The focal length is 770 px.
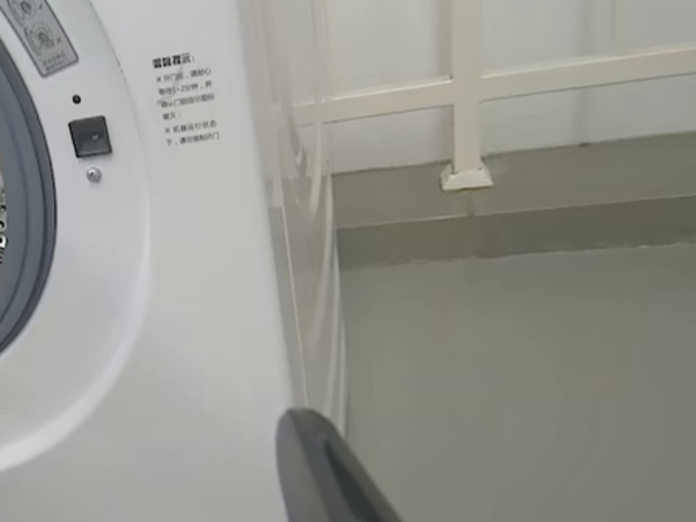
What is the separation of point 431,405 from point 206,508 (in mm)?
448

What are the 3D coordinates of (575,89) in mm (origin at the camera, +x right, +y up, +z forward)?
(332, 262, 1338)

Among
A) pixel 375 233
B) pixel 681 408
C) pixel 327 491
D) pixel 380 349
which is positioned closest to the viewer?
pixel 327 491

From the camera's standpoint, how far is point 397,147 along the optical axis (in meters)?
1.31

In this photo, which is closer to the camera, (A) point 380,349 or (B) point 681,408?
(B) point 681,408

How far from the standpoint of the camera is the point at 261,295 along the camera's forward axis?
0.43 m

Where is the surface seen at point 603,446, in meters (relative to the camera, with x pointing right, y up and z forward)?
(0.237, -0.182, 0.832)

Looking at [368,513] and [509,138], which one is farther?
[509,138]

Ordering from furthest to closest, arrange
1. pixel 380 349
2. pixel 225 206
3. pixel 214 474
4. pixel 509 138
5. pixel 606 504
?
1. pixel 509 138
2. pixel 380 349
3. pixel 606 504
4. pixel 214 474
5. pixel 225 206

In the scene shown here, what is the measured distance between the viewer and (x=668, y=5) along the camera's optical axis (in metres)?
1.23

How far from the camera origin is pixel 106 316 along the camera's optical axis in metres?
0.45

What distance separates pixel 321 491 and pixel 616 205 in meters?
1.17

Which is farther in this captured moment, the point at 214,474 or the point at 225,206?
the point at 214,474

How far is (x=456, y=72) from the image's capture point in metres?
1.22

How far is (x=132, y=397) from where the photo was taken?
1.512 ft

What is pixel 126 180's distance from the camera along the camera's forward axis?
414 mm

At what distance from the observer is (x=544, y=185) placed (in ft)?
4.17

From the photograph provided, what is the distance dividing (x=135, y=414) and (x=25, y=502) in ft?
0.43

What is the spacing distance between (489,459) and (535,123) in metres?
0.70

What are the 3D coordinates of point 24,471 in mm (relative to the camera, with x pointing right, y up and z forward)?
(-223, -151, 496)

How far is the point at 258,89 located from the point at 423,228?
2.653 feet

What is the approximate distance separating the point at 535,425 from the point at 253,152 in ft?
1.89

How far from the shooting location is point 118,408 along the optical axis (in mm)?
467
